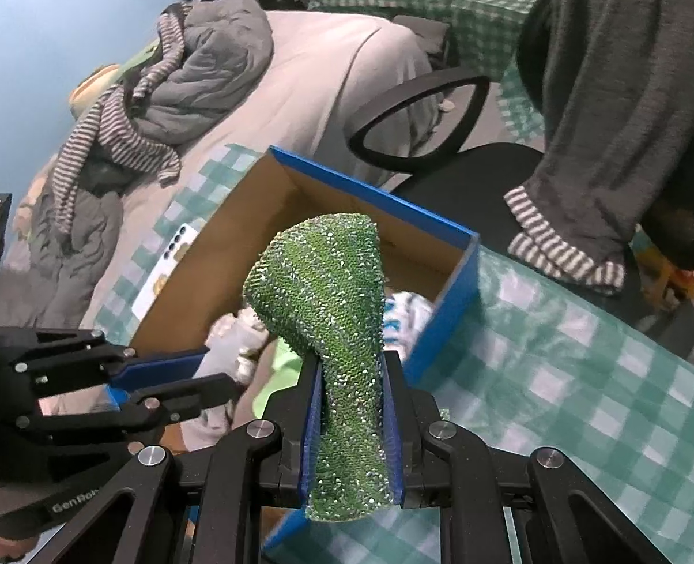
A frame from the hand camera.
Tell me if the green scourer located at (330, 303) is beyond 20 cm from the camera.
no
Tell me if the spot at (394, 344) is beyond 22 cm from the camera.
yes
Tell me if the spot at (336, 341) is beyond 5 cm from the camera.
yes
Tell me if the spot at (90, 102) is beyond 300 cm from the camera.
no
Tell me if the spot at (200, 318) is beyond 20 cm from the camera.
yes
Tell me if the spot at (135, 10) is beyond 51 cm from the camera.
yes
